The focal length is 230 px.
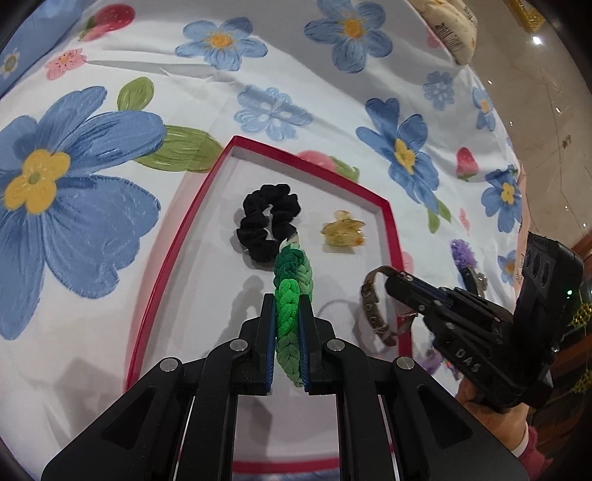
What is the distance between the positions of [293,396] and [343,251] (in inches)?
6.00

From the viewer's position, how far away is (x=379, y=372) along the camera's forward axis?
65 mm

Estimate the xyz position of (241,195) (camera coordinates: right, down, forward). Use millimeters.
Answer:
(-43, -47, 216)

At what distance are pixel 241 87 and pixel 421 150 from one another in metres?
0.454

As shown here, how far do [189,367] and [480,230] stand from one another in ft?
2.712

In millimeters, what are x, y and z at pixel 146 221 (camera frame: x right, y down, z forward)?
(-109, -17, 155)

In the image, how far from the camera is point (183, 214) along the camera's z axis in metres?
0.176

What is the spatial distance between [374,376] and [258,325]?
5.1 cm

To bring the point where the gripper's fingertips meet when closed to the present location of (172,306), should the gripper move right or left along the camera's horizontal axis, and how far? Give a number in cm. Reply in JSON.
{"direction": "left", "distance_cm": 7.8}

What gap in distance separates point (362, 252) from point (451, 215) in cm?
42.1

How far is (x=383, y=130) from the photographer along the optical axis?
40.6 cm

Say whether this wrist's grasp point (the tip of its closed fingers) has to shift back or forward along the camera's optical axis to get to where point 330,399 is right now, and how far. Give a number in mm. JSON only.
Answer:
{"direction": "forward", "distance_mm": 20}

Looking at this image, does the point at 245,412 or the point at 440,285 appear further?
the point at 440,285

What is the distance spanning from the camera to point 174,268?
15.3 centimetres

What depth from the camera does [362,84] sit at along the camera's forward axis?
346 mm

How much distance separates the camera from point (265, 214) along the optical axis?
0.206 meters

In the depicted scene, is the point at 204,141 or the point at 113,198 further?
the point at 204,141

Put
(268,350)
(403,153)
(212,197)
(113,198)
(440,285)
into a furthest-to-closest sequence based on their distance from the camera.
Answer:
(403,153) > (440,285) > (212,197) > (113,198) > (268,350)

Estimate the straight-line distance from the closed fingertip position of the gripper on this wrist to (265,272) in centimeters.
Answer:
6.1

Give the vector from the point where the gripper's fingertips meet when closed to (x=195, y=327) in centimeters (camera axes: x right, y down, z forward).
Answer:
(-6.2, 2.3, 1.2)

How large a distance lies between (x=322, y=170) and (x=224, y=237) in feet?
0.472

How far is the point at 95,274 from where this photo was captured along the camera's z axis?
0.118m

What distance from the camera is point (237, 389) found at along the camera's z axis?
0.062m

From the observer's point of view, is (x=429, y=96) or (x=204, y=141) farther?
(x=429, y=96)

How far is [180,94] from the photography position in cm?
22.5

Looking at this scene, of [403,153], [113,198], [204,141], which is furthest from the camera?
[403,153]

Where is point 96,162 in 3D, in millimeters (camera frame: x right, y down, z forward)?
(-173, -74, 146)
